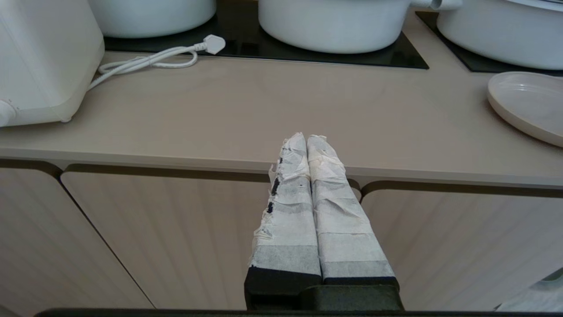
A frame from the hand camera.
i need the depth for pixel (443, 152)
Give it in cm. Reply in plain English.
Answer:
In camera coordinates, pixel (443, 152) has a depth of 38.2cm.
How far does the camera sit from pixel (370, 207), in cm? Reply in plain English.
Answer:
Measured from the camera, pixel (370, 207) is 40.6cm away.
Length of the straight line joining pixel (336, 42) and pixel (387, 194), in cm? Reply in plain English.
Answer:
The real-world distance between pixel (336, 42) and pixel (387, 194) is approximately 31.3cm.
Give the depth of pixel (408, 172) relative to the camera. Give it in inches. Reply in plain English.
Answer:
In this image, the depth of pixel (408, 172) is roughly 14.2in.
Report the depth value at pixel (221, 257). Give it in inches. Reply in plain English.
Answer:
Pixel (221, 257) lies at roughly 20.7in from the camera.
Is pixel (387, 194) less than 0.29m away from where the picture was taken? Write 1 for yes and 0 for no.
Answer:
0
